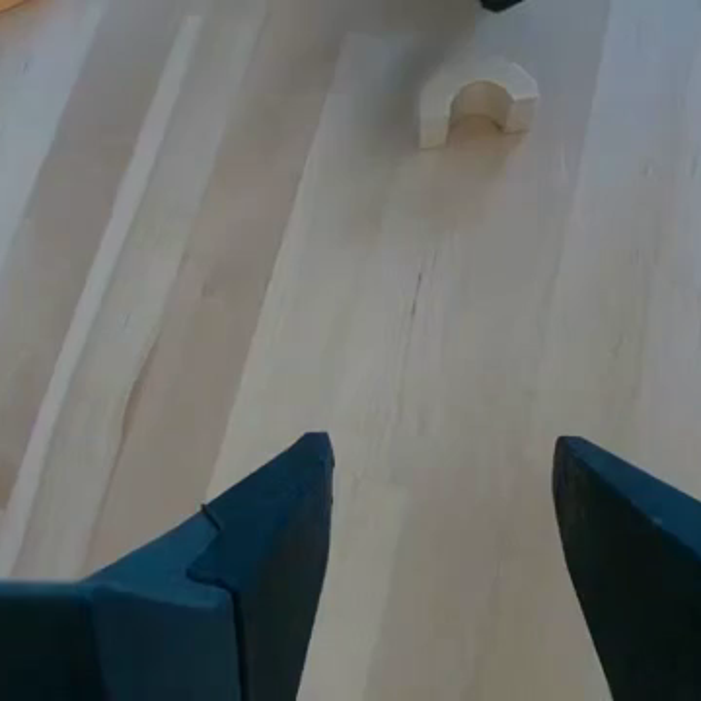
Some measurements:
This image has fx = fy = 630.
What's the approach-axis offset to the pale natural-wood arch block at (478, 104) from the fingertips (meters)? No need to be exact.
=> ~0.26 m
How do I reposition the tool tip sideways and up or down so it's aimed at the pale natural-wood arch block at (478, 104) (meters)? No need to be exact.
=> Right 0.04 m, then up 0.07 m
